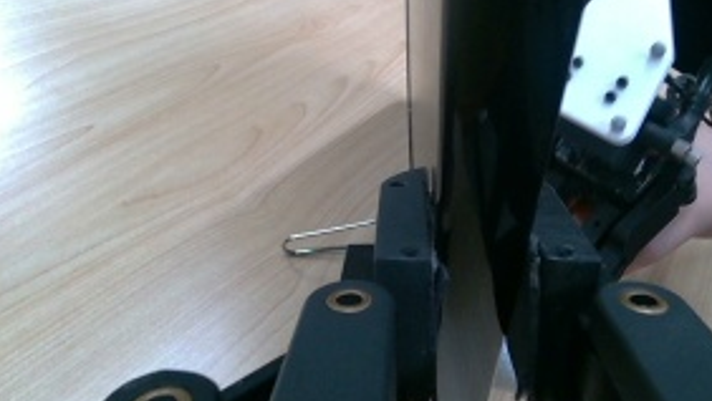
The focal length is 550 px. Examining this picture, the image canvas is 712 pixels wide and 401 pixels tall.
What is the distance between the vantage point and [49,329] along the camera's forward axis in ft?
0.81

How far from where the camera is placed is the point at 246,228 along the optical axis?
30.6 cm

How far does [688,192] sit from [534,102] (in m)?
0.20

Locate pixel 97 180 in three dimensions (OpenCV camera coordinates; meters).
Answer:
(-0.138, -0.011, 0.306)

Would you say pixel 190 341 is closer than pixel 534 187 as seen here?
No

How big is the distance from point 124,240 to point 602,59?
0.24m

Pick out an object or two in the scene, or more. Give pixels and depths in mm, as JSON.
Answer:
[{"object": "small metal clip", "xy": [326, 240], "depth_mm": 313}, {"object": "thin board", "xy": [465, 235], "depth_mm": 82}]

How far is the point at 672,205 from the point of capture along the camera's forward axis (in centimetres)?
22.6

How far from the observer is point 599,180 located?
0.774ft

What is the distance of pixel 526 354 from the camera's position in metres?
0.08

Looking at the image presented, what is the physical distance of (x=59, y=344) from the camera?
24.5 centimetres

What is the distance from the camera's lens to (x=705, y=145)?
0.26 metres

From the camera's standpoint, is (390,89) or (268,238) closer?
(268,238)

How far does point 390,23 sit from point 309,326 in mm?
446

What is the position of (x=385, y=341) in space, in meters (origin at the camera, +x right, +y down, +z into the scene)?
(0.004, 0.017, 0.066)

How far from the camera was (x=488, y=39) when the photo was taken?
0.06 metres

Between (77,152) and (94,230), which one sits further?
(77,152)

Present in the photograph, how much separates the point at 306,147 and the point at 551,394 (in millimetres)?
291
